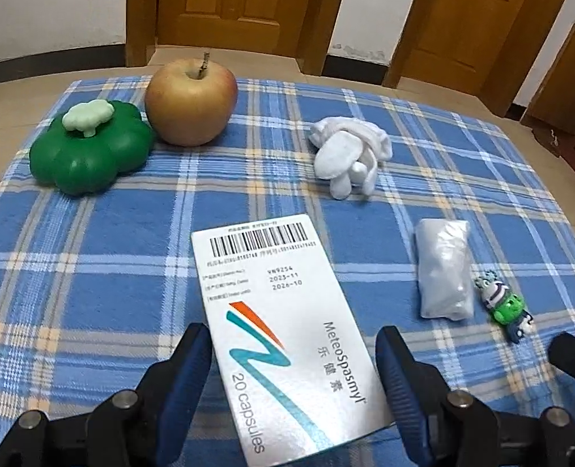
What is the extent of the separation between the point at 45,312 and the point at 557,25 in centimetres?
257.1

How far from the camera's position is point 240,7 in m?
1.53

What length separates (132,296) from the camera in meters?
0.17

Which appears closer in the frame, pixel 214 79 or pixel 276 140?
pixel 214 79

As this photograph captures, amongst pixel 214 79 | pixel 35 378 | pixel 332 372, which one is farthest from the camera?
pixel 214 79

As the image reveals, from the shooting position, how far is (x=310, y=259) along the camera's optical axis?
12.9 cm

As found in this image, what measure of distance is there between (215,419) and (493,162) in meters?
0.37

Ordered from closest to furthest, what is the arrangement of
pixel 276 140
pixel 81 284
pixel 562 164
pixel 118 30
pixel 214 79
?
1. pixel 81 284
2. pixel 214 79
3. pixel 276 140
4. pixel 118 30
5. pixel 562 164

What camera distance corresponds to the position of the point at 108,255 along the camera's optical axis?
7.13 inches

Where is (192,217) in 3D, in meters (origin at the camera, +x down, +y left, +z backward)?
(-0.010, 0.059, -0.210)

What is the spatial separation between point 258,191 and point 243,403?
0.16m

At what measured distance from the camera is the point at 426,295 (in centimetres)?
18.6

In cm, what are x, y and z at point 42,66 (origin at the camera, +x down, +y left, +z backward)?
(-86.4, 126.3, -131.0)

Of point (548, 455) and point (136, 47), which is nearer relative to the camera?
point (548, 455)

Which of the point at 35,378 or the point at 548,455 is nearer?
the point at 548,455

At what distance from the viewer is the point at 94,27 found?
4.100ft

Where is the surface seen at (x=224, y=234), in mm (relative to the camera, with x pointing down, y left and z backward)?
(0, 24, -131)

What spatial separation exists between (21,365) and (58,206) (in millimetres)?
109

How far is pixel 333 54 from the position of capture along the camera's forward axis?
1590 mm

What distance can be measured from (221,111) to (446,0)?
2037 mm

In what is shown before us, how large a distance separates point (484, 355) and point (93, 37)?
6.040 ft

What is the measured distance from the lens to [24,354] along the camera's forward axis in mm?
132

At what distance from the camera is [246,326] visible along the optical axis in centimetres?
11.0
